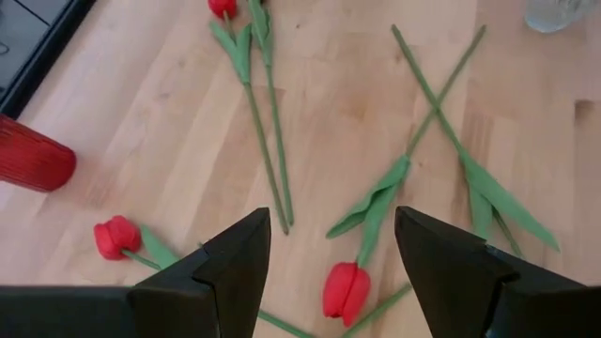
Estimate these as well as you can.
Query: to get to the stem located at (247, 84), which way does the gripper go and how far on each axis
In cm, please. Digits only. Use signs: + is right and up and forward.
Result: -7.6, +3.0, +27.0
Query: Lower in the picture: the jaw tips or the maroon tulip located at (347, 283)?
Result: the maroon tulip located at (347, 283)
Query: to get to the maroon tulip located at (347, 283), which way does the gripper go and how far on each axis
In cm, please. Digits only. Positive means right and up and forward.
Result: +2.4, -10.3, +9.2
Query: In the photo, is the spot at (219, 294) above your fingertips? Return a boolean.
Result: false
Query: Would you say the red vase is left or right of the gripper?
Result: left
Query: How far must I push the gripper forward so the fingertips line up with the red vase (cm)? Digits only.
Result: 20.3
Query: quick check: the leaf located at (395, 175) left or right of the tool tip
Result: right
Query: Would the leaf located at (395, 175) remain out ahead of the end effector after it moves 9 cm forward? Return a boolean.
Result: true
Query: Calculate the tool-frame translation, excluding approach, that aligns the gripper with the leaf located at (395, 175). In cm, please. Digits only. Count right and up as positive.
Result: +7.3, -4.1
